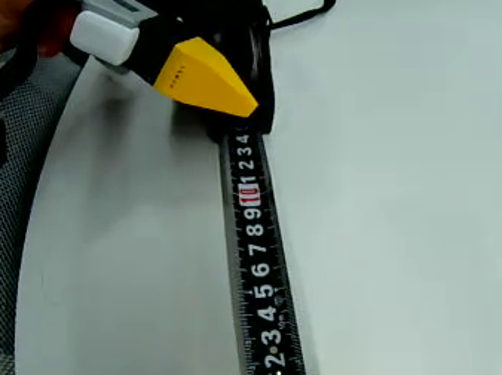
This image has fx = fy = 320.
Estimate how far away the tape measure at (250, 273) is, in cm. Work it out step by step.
Physical size ≈ 2.2 cm
Edge pixels: (232, 276), (285, 268)
Apparent size = √((285 − 232)² + (276 − 268)²) = 54 px
Depth = focal length × physical size / apparent size = 320 × 2.2 / 54 = 13.0 cm
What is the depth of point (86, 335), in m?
0.13
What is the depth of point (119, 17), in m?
0.11
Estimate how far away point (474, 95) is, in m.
0.18
